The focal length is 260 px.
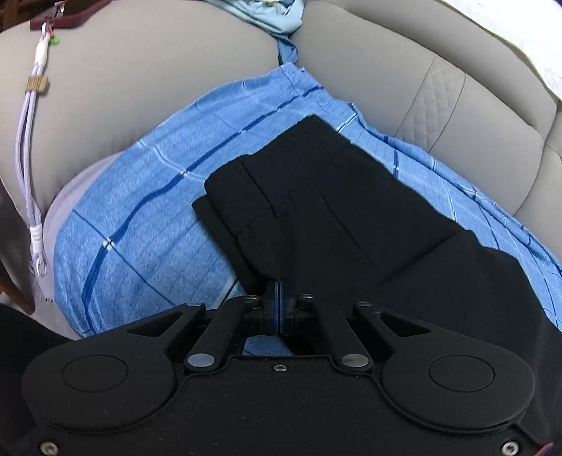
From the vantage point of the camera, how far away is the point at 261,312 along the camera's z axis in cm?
10.5

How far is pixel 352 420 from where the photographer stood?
3.9 cm

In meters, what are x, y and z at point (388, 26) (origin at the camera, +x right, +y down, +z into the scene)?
(0.241, -0.434, 0.425)

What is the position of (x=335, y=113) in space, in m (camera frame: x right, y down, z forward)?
(0.106, -0.206, 0.466)

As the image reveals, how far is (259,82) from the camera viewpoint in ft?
1.36

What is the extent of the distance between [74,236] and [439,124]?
1.970 feet

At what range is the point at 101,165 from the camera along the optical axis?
0.22 meters

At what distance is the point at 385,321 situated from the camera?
84 millimetres

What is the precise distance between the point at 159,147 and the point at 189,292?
0.17m

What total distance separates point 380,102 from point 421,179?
20.3cm

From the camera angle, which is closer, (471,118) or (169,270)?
(169,270)

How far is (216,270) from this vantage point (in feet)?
0.61

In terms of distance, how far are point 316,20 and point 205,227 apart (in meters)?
0.56

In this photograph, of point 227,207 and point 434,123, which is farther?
point 434,123

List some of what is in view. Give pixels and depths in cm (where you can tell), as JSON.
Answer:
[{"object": "white cord", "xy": [26, 147]}, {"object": "blue checked sheet", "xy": [148, 196], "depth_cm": 20.8}]

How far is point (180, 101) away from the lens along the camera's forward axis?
0.977 feet

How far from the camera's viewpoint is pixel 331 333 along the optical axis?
7.3 centimetres

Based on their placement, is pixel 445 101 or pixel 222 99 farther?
pixel 445 101
